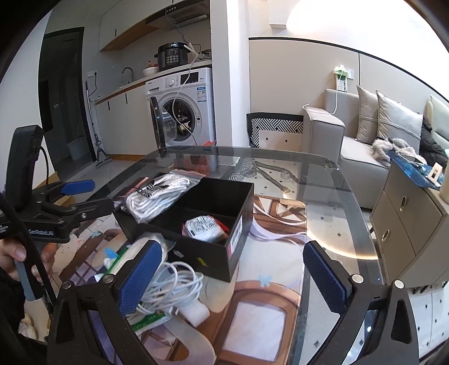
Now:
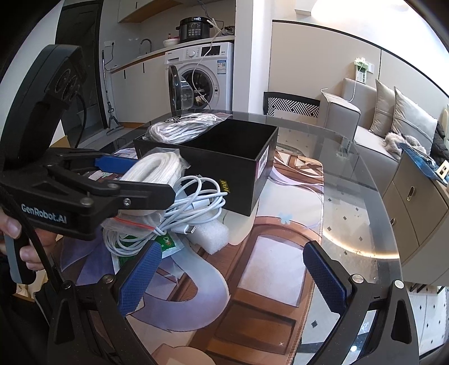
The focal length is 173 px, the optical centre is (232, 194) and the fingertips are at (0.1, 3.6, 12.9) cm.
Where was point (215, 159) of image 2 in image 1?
[189, 244]
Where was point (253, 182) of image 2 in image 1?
[227, 261]
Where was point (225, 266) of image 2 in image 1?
[210, 332]
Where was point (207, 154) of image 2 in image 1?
[181, 238]
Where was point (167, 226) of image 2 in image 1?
[154, 308]
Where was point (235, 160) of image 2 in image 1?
[207, 246]
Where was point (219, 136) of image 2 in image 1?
[195, 195]
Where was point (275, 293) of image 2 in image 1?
[255, 352]
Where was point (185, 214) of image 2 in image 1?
[168, 300]
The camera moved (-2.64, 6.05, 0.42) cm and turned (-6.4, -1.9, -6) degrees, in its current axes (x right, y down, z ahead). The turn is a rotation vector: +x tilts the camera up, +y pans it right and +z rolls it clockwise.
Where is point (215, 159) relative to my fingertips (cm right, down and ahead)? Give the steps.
Same point in image 1: (189, 244)
Lens distortion: small
Corrected for the turn = (189, 244) rotated by (6.4, 1.9, 6) degrees = (192, 219)
Disparity in y = 219 - 159 = 60 px
Pixels from centre = 219 - 194 = 25 px
Depth = (focal length * move down - pixels from centre * move ahead) / disparity = (173 * 6.05 - 25 * 0.42) / 60 = (1046.65 - 10.5) / 60 = 1036.15 / 60 = 17.3 cm
Right of the camera = (x - centre x) * depth / focal length = (215 - 232) * 17.3 / 173 = -1.7 cm
Down from the camera = (y - centre y) * depth / focal length = (159 - 194) * 17.3 / 173 = -3.5 cm
Offset = (right, down, depth) - fingertips = (-1.7, -3.5, 17.3) - (0.1, 3.6, 12.9) = (-1.8, -7.1, 4.4) cm
Is that point where the fingertips would close? no
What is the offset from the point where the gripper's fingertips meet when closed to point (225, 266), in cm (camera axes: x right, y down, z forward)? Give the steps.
Same point in image 1: (210, 332)
Lens distortion: too large to triangulate
Estimated depth ≈ 15.2 cm
Right of the camera ≈ -0.7 cm
Down from the camera ≈ 6.8 cm
Offset = (right, down, depth) - fingertips = (-0.7, 6.8, 15.2) - (0.1, 3.6, 12.9) = (-0.8, 3.2, 2.3) cm
Is that point where the fingertips would close? no
